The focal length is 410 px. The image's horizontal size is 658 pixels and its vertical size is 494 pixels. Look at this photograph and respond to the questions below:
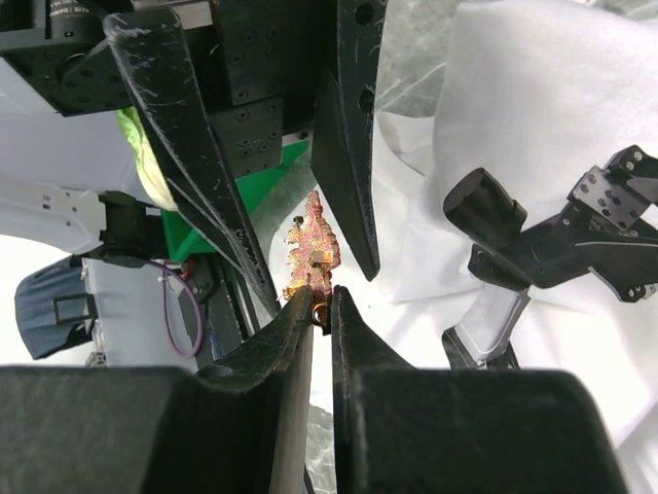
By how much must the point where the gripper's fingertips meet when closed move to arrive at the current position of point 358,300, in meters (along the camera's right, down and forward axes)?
(0.024, 0.030, 0.208)

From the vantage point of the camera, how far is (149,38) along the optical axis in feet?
0.398

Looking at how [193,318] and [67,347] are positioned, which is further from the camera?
[67,347]

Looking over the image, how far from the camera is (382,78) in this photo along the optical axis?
1.187 feet

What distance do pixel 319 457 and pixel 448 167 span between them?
0.627 ft

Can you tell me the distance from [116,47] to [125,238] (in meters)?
0.416

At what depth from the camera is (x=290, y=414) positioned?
6.6 centimetres

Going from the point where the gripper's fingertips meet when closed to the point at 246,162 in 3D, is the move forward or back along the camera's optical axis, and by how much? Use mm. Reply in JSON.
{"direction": "forward", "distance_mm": 58}

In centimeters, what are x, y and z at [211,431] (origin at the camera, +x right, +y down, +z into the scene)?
(-1.2, 1.8, 3.8)

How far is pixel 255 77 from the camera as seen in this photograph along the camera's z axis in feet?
0.538

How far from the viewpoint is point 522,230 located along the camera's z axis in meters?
0.210

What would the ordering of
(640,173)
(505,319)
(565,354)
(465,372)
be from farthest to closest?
(505,319)
(565,354)
(640,173)
(465,372)

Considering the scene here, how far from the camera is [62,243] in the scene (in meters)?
0.437

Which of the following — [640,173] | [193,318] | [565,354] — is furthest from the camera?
[193,318]

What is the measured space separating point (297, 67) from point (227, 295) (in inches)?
15.75

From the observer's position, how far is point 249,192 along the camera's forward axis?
454 millimetres

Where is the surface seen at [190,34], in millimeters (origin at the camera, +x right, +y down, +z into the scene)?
(-54, -78, 148)

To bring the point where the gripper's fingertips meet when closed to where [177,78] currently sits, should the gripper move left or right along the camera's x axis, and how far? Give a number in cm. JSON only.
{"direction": "left", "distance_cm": 4.7}

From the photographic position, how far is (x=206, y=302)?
562 millimetres

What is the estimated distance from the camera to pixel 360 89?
16.4 cm

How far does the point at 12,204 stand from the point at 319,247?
1.275ft

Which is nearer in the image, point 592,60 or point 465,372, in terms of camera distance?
point 465,372

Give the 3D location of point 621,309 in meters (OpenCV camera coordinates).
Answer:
(0.141, 0.032, 0.198)

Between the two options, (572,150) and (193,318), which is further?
(193,318)

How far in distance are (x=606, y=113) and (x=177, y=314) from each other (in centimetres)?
60.7

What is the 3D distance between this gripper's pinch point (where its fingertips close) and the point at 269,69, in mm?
94

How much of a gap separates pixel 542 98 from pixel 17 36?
204 millimetres
